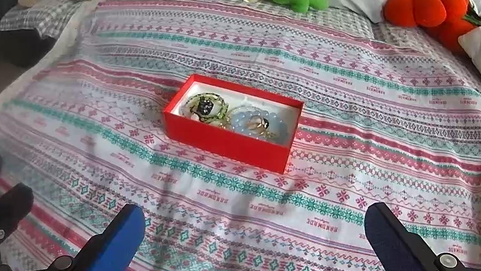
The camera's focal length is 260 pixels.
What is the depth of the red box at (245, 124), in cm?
36.5
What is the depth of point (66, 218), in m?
0.252
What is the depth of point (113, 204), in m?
0.287
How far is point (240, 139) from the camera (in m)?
0.330
